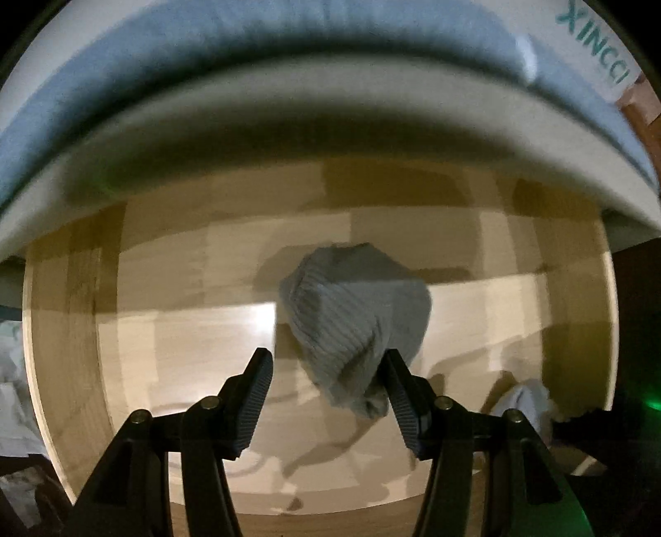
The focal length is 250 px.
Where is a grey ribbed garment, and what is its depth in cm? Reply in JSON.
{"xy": [352, 302], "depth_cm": 11.7}
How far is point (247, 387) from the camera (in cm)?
8.8
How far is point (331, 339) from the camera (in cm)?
11.7
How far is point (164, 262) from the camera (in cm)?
15.2
